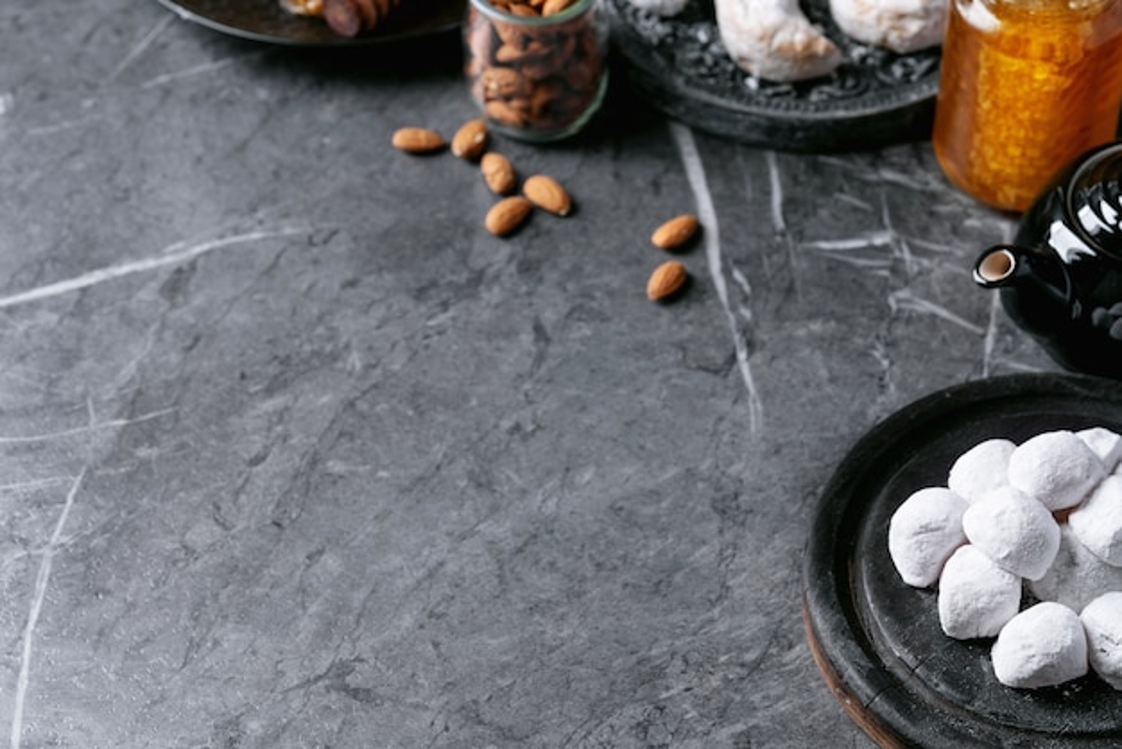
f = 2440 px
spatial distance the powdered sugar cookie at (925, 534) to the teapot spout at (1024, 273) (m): 0.127
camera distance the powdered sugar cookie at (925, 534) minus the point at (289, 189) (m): -0.223
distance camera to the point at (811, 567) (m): 0.974
